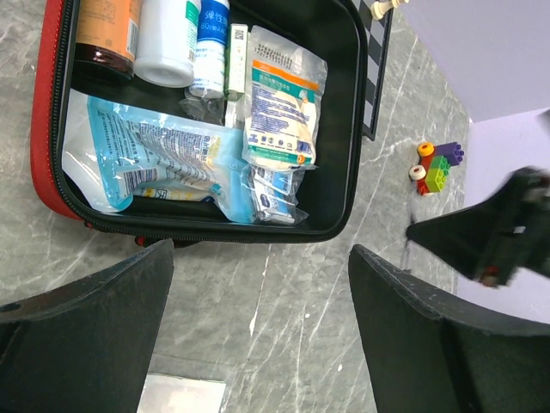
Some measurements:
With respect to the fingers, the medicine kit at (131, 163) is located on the left.
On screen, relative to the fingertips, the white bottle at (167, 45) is higher.
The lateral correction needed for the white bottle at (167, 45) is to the left.
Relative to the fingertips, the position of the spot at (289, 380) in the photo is lower.
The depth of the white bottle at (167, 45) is 0.241 m.
